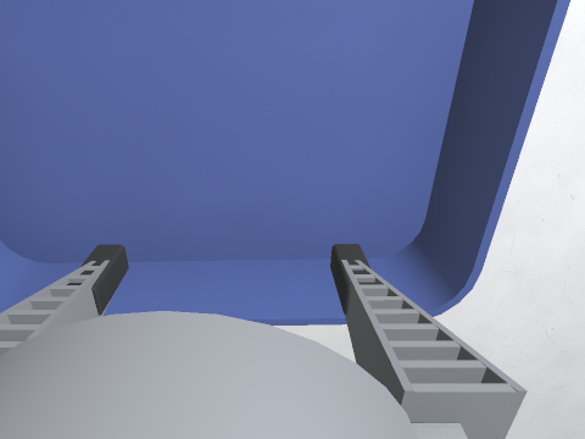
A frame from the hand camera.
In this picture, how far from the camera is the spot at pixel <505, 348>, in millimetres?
236 mm or so.
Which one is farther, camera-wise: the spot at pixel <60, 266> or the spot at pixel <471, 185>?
The spot at pixel <60, 266> is further.
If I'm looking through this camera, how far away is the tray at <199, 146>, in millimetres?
About 156 mm.
